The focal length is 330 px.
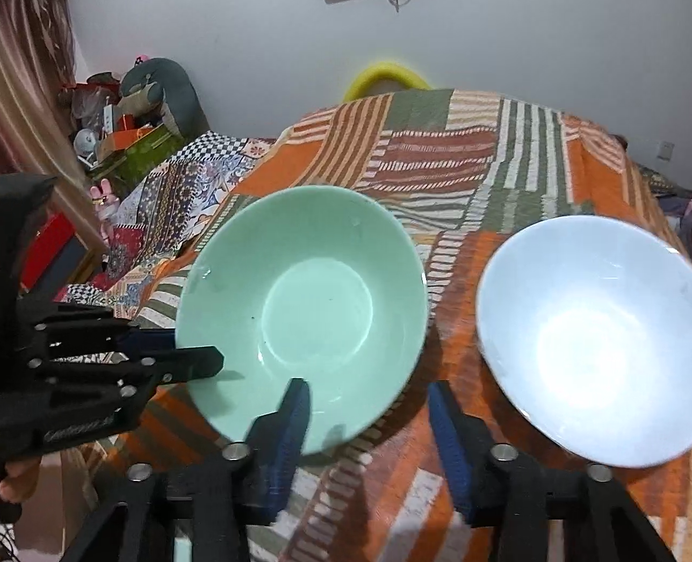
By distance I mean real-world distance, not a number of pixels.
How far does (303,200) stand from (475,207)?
0.610 ft

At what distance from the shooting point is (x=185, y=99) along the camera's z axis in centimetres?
127.2

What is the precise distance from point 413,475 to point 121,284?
73.3 cm

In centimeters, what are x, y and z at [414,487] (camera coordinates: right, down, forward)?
(3.1, 9.6, 13.2)

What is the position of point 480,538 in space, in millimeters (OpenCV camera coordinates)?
(59, 115, 107)

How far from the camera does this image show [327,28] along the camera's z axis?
1046 mm

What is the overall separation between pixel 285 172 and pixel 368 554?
0.575 metres

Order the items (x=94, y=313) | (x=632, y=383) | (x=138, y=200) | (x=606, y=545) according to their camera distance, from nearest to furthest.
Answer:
(x=606, y=545) < (x=632, y=383) < (x=94, y=313) < (x=138, y=200)

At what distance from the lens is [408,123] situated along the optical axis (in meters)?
0.512

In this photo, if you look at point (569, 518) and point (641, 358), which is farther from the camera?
point (641, 358)

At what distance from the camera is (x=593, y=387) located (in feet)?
0.450

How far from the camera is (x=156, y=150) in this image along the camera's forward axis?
1.276 meters

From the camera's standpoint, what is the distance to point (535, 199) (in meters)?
0.294

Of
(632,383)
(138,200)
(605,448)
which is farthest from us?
(138,200)

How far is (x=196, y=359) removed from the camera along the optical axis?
164mm

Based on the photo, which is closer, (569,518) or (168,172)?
(569,518)

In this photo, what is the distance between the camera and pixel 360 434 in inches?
6.11

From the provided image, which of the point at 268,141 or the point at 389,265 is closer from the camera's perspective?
the point at 389,265

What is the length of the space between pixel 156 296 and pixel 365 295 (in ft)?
0.896

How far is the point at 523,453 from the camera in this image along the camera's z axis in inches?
2.67

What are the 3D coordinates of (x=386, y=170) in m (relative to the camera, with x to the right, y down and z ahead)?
(0.059, -0.168, 0.484)

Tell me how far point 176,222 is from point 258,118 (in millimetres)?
898

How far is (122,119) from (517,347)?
70.19 inches
